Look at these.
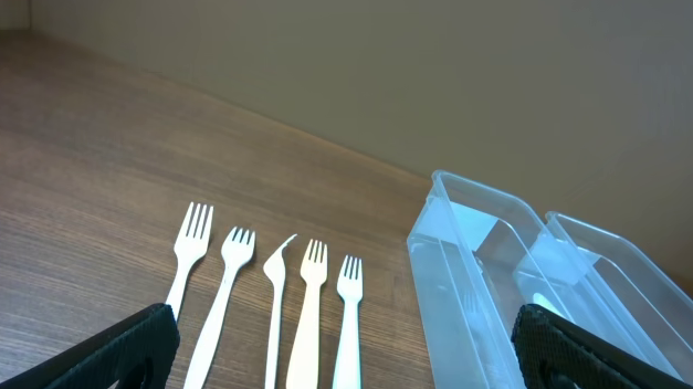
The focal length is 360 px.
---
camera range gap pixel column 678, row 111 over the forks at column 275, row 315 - 0.252 meters
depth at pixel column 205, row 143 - 0.477 meters
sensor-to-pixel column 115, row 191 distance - 0.345 meters
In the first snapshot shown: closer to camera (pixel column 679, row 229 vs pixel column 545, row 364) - pixel column 545, row 364
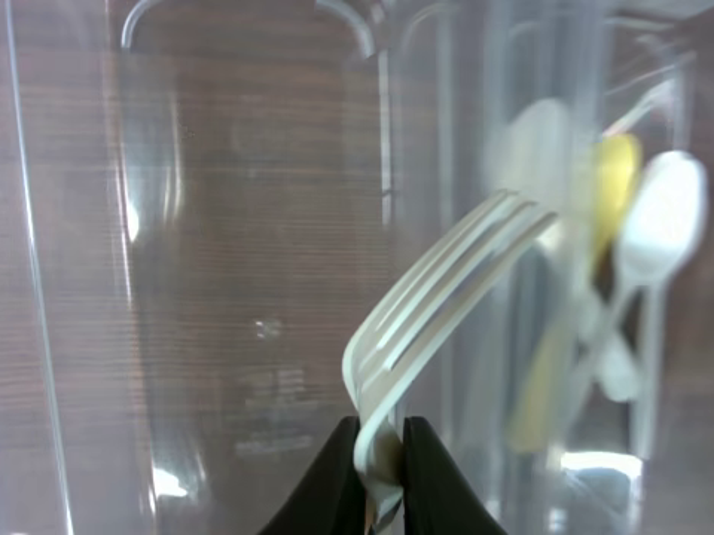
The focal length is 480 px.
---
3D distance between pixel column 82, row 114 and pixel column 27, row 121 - 0.020 meters
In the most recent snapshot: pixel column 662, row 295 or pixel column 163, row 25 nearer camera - pixel column 163, row 25
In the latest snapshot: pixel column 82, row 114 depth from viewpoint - 0.199 meters
